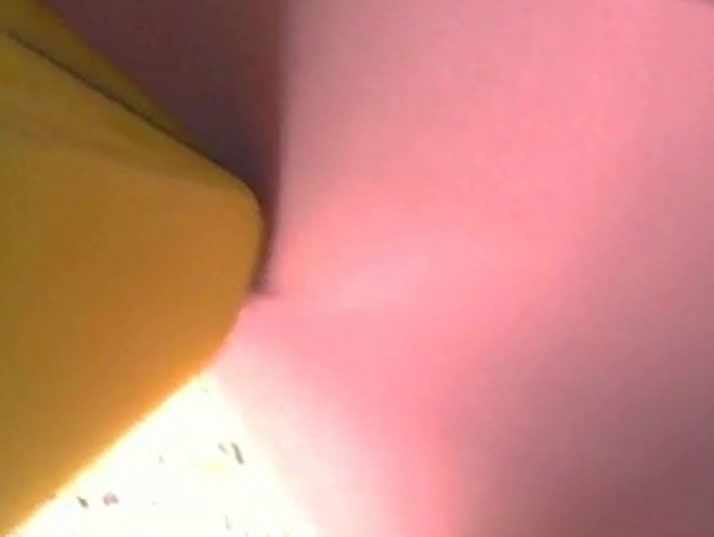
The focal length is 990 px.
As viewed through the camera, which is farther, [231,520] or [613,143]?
[231,520]

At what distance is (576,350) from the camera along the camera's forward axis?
72mm

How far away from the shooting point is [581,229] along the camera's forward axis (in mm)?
69

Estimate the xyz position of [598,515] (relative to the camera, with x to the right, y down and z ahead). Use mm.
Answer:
(19, 19, 74)

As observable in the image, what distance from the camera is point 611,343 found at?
70 mm

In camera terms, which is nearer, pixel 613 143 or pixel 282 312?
pixel 613 143

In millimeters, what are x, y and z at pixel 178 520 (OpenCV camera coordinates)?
(-19, 27, 105)

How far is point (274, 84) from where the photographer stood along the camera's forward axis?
8.1 cm

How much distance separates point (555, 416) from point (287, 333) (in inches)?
1.01

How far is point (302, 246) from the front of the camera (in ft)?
0.275

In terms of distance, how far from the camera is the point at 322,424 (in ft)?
0.291

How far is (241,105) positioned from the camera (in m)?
0.083

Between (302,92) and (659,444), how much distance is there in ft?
0.125

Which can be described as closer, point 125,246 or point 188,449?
point 125,246

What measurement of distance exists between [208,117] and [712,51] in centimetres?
4.2

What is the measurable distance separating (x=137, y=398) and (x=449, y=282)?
0.025 meters

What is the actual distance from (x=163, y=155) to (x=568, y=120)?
0.091 feet

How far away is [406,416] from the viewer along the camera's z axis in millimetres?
83

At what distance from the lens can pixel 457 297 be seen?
0.077 meters

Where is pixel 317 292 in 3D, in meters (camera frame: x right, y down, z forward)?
(-0.003, 0.002, 0.084)
